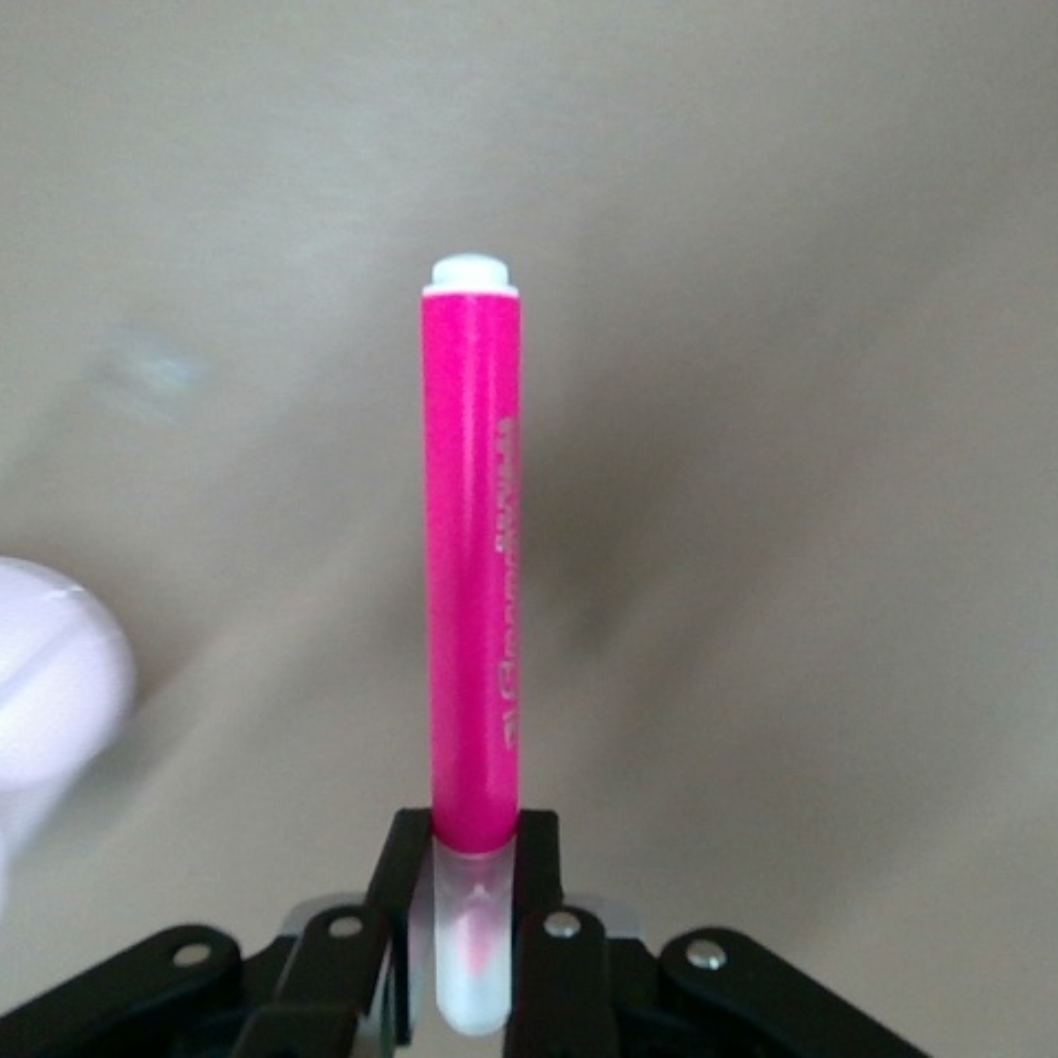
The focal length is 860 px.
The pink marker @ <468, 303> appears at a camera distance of 12.1 cm.
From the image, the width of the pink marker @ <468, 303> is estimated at 1.4 cm.
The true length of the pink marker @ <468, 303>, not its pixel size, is 9.5 cm.
